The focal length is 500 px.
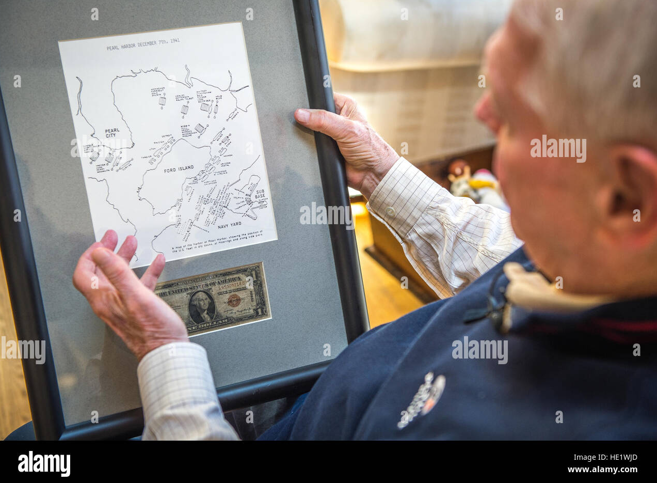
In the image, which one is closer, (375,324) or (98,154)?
(98,154)

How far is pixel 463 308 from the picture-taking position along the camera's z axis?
2.30ft

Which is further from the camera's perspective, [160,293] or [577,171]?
[160,293]

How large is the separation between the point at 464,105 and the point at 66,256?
2692mm

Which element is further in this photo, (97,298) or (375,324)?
(375,324)

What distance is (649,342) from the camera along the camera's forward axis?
48 centimetres

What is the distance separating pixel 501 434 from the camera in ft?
1.67

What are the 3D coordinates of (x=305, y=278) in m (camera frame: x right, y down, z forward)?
(-0.04, 0.07, 0.89)

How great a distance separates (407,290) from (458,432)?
1.95 meters

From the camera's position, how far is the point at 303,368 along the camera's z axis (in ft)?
2.91

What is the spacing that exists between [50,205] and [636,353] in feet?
2.60

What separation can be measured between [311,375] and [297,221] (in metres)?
0.27

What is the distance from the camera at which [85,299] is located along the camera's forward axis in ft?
2.58

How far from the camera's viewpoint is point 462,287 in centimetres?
98

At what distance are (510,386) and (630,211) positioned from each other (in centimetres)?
22

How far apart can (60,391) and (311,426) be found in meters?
0.40

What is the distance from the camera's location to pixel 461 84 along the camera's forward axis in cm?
293

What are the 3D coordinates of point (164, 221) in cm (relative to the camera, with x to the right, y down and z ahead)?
(-27, -3, 82)

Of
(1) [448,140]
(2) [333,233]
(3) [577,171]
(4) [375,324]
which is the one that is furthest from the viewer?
(1) [448,140]

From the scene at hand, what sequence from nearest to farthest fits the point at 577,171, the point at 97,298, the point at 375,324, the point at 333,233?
1. the point at 577,171
2. the point at 97,298
3. the point at 333,233
4. the point at 375,324

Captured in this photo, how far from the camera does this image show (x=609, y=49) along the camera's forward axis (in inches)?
15.6

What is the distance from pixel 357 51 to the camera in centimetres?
234

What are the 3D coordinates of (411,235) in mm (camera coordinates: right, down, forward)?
(167, -12, 1012)
